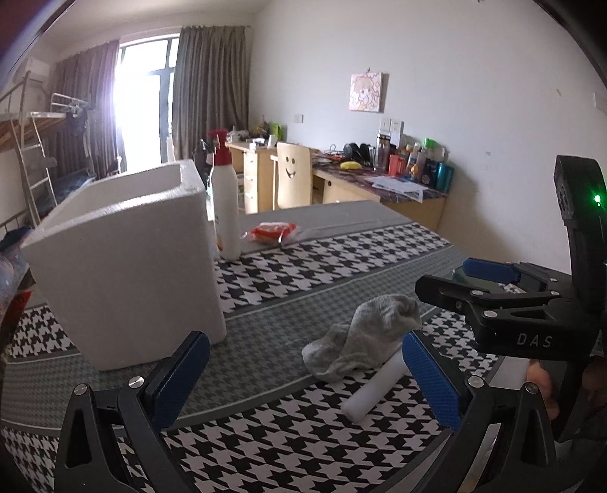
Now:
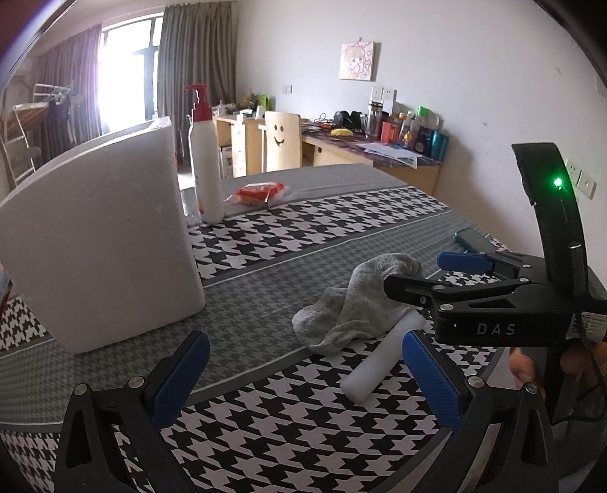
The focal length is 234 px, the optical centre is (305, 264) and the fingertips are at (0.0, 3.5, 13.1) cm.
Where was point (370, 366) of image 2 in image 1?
[366, 391]
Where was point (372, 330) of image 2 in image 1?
[370, 361]
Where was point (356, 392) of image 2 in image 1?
[353, 413]
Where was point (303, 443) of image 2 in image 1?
[308, 453]
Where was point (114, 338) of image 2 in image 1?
[141, 359]
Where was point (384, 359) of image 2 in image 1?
[379, 386]
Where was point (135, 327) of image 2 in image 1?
[162, 351]
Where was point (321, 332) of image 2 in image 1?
[327, 362]
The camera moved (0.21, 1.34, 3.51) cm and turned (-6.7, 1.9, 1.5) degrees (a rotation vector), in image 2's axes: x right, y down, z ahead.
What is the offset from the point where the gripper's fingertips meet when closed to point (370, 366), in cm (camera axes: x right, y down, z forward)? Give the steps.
Match in image 1: (366, 391)
Lens distortion: too large to triangulate
Depth by eye ≈ 15.9 cm
Right of the camera ≈ 4.9 cm
Down from the camera ≈ 7.6 cm
From the fingertips = (right, down, depth) - fingertips = (4.9, 7.6, 15.9) - (0.0, 3.5, 13.1) = (4.9, 4.1, 2.8) cm
Is that point where the fingertips would close? no
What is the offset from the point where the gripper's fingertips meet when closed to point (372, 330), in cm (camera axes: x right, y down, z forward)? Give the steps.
Match in image 1: (370, 361)
Lens distortion: too large to triangulate
Depth by eye ≈ 19.0 cm
Right of the camera ≈ 5.8 cm
Down from the camera ≈ 5.6 cm
From the fingertips = (right, down, depth) - fingertips = (5.8, 5.6, 19.0) - (0.0, 3.5, 13.1) = (5.8, 2.1, 5.9) cm
Is that point where the fingertips would close? no
